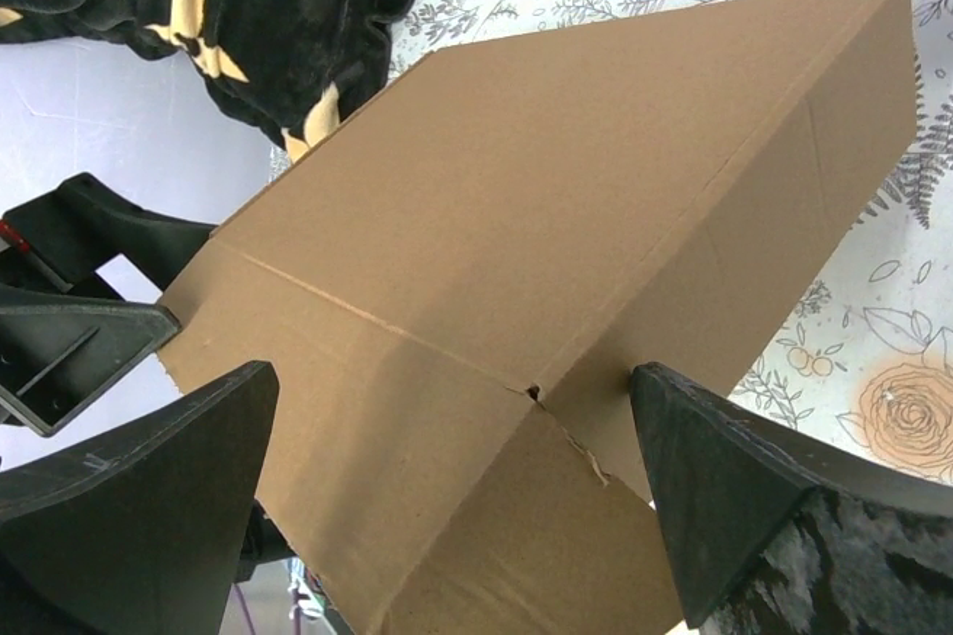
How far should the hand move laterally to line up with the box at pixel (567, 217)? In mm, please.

32 to the right

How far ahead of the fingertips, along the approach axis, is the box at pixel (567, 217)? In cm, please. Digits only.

4.9

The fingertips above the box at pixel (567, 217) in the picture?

no

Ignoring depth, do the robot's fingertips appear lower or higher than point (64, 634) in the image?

higher

